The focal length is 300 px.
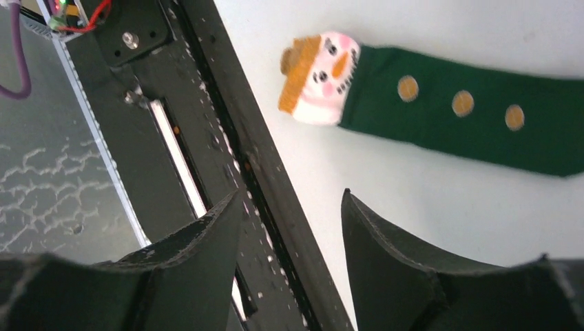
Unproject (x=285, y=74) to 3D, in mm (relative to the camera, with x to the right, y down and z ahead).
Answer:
(-8, -81, 266)

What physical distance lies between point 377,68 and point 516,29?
0.124m

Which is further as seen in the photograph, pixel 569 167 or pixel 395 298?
pixel 569 167

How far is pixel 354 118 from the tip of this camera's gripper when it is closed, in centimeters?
12.6

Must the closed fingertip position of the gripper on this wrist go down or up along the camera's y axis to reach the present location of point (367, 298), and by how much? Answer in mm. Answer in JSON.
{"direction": "down", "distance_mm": 27}

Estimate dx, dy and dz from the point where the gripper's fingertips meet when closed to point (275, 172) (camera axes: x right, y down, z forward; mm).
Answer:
(-17, -10, 142)

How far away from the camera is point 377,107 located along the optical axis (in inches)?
9.73

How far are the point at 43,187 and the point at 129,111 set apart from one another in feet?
0.420

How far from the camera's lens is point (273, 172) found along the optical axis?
0.292 meters

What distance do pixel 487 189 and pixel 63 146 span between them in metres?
0.413

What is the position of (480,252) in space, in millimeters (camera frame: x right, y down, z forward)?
(167, 77, 264)

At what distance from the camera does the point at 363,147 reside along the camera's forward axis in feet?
0.889

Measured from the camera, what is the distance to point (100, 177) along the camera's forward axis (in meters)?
0.299

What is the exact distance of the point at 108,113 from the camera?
11.53 inches

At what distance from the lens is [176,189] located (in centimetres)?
29.0

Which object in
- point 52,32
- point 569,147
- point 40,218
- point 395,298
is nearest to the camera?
point 395,298

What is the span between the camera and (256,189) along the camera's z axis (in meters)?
0.293

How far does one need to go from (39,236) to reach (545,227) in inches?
19.42

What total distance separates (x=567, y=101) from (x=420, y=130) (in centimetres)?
11.9

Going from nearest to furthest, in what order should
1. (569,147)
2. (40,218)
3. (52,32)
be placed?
(569,147)
(52,32)
(40,218)

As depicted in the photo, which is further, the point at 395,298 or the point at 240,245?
the point at 240,245

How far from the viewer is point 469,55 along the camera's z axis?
25.4cm

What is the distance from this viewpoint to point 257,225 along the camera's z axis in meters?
0.286

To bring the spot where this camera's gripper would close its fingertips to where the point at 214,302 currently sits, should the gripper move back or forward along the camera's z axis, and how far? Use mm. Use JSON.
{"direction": "back", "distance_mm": 53}

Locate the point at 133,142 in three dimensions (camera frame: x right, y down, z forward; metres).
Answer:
(-0.159, -0.023, 0.292)

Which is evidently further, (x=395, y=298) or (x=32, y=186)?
(x=32, y=186)

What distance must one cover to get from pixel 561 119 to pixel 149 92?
366 millimetres
